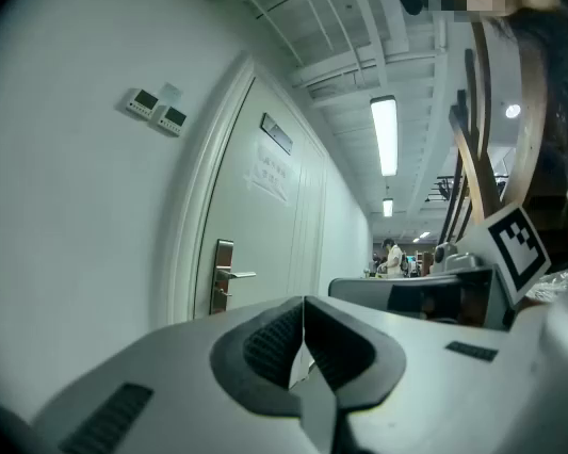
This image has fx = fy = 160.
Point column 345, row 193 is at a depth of 204.2 cm.
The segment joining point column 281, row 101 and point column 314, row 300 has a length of 113.2 cm.
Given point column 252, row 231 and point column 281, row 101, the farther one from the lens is point column 281, row 101.
